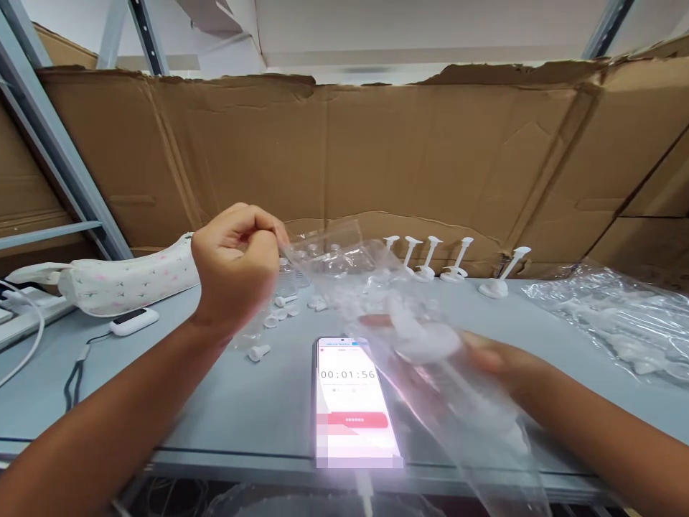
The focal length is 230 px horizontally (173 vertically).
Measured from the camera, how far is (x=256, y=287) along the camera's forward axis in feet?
0.445

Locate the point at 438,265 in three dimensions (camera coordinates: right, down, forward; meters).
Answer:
(0.215, 0.020, 0.564)

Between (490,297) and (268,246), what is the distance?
508mm

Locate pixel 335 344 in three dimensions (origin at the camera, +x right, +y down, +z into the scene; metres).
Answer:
(-0.013, 0.156, 0.313)

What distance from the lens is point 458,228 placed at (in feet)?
1.743

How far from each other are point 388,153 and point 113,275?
1.777ft

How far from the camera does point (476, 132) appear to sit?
0.436 metres

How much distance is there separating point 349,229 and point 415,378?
15.97 inches

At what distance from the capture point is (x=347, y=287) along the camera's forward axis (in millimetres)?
448

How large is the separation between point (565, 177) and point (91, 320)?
88.4 centimetres

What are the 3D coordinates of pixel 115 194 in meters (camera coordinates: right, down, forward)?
(-0.477, -0.177, 0.413)

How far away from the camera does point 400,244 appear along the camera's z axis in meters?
0.527

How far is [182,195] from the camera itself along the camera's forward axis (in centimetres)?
43.4

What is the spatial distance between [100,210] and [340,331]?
1.853 feet

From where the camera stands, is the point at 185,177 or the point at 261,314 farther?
the point at 185,177

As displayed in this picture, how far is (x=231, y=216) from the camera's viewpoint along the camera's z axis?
137mm

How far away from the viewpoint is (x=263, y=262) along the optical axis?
0.134 meters

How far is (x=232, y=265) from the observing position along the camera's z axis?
0.419ft

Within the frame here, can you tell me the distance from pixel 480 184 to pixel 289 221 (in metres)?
0.392
